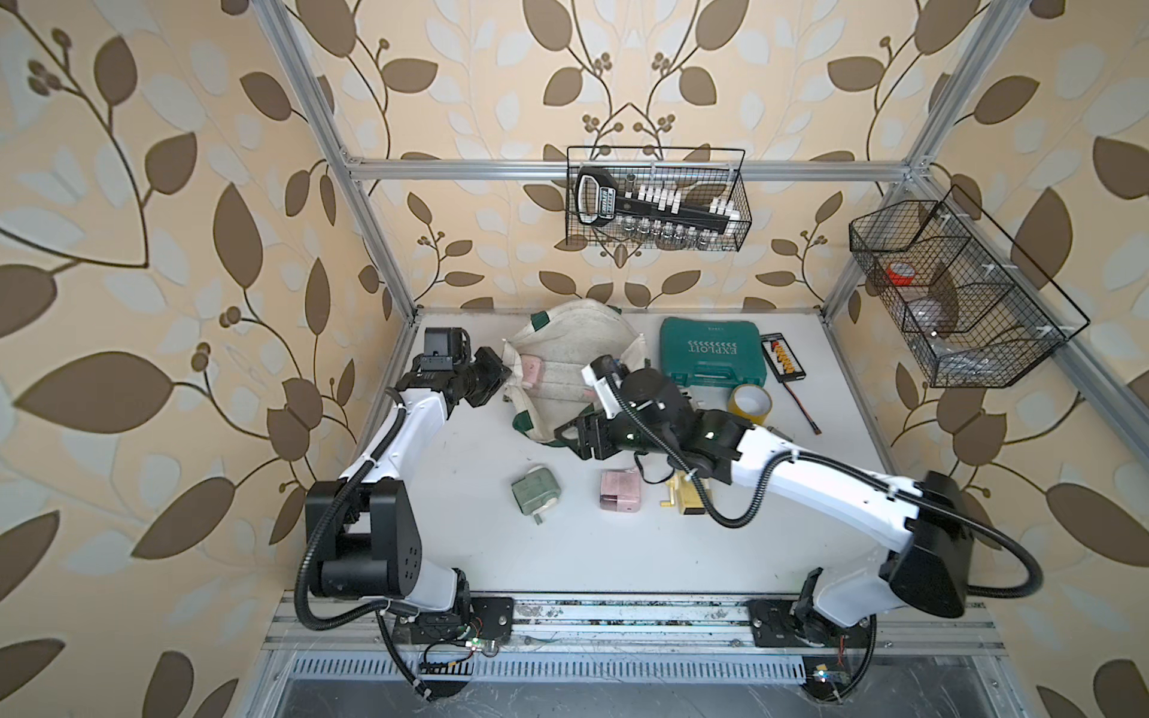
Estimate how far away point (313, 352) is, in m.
0.865
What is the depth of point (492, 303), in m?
1.236
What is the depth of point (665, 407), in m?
0.521
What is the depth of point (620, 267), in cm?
114.6
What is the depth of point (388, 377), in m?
1.145
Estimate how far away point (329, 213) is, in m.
0.908
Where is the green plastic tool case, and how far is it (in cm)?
(699, 353), 106.7 cm
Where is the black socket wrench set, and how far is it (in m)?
(637, 212), 0.867 m
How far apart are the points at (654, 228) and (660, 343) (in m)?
0.321
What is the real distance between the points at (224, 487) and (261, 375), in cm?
17.7
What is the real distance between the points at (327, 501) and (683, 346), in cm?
82.8
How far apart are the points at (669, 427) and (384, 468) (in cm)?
32.9
